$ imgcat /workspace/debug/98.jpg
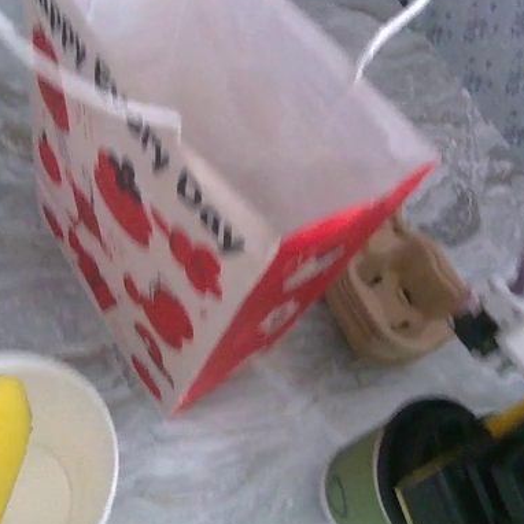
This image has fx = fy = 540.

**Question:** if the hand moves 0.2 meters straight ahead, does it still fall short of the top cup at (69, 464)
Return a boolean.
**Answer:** False

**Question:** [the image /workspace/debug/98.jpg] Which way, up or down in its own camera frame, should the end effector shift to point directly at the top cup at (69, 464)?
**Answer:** Down.

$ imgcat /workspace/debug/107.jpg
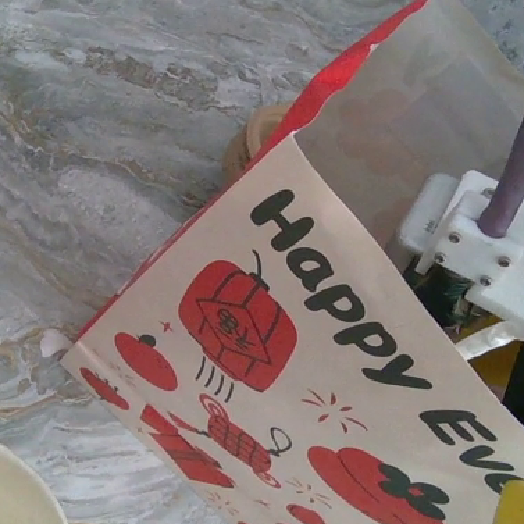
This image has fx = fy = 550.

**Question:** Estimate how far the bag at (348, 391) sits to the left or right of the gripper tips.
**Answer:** 0.043 meters to the right.

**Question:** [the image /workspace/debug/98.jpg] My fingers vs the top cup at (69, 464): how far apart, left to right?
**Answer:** 0.116 meters to the left.

